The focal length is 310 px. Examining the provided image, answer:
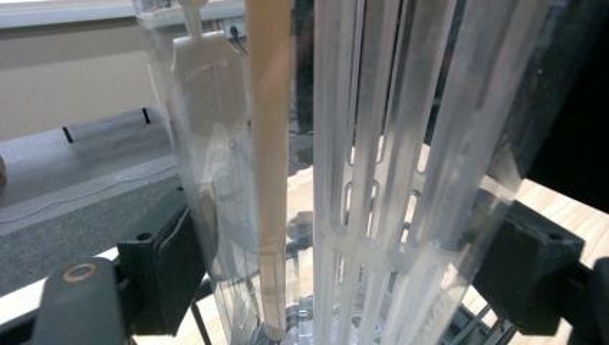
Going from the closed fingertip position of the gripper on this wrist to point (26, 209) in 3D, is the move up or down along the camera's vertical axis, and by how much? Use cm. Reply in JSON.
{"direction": "down", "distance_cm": 15.1}

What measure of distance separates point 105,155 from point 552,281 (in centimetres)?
198.9

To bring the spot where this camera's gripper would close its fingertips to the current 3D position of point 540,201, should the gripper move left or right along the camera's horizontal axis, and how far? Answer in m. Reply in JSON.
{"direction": "right", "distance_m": 0.256}

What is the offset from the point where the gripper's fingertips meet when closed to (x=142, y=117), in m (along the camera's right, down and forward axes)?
(-1.096, -0.381, 1.971)

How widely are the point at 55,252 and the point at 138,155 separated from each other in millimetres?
662

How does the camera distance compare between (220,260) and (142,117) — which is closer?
(220,260)

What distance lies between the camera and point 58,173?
1.560 meters

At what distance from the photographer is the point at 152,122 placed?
2.009 meters

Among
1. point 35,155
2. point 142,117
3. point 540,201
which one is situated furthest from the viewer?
point 142,117

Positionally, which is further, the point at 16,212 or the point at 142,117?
the point at 142,117

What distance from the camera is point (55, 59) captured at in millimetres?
1144

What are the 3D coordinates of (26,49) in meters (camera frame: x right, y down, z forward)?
(-0.976, -0.432, 1.088)

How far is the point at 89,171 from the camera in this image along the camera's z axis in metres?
1.569

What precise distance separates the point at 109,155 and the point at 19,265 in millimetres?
719

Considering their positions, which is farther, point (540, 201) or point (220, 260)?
point (540, 201)

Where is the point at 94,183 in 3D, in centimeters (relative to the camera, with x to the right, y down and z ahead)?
(-101.9, 5.1, 149.7)

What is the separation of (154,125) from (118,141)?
244mm

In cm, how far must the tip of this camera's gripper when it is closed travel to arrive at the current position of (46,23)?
141.3

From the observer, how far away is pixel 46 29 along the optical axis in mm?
1093

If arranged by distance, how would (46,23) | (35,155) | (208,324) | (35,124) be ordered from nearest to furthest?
(208,324), (46,23), (35,124), (35,155)

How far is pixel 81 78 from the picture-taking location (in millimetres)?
1214

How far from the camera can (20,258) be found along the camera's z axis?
1.139 meters

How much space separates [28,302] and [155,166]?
1480 millimetres

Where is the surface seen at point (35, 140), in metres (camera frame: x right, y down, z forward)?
(-1.595, -0.193, 1.830)

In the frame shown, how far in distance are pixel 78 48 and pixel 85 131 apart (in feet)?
3.068

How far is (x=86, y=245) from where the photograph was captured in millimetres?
1189

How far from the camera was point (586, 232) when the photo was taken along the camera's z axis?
30.9cm
